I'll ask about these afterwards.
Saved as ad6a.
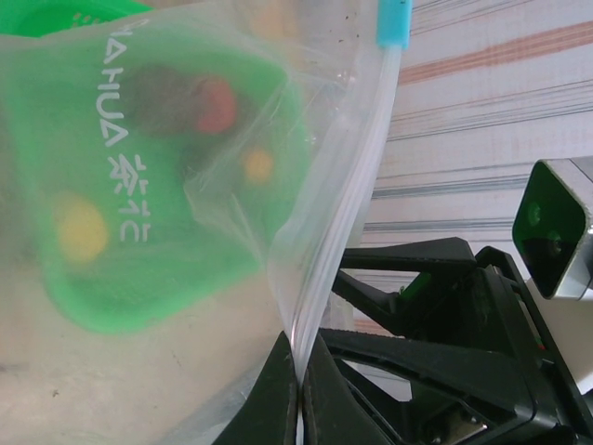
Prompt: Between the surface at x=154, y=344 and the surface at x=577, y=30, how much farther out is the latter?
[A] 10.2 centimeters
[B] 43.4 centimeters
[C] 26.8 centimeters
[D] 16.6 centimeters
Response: [C]

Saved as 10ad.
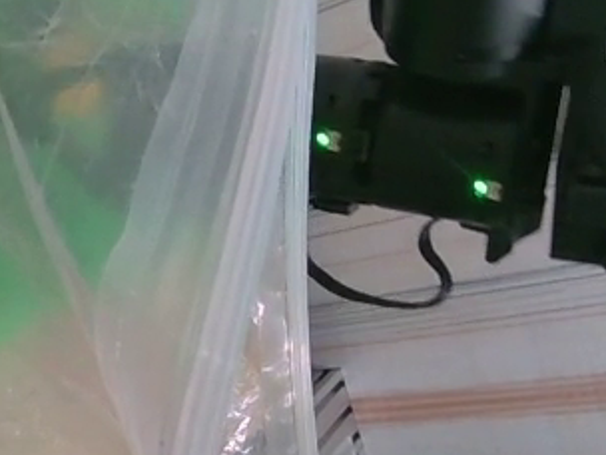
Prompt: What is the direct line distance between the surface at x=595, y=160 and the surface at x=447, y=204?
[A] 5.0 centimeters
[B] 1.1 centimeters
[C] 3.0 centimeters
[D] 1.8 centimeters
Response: [A]

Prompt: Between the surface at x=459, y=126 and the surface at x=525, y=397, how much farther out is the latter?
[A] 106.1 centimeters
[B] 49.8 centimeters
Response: [B]

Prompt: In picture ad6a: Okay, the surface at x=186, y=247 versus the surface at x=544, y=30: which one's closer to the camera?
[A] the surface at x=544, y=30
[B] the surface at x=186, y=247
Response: [B]

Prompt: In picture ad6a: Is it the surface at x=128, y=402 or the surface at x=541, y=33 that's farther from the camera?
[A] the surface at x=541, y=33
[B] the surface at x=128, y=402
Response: [A]

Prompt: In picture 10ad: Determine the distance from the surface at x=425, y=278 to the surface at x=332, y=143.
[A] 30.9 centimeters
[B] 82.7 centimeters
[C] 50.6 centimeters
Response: [C]

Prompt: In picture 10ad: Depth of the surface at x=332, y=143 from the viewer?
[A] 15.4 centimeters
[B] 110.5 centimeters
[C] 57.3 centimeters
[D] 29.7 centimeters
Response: [D]

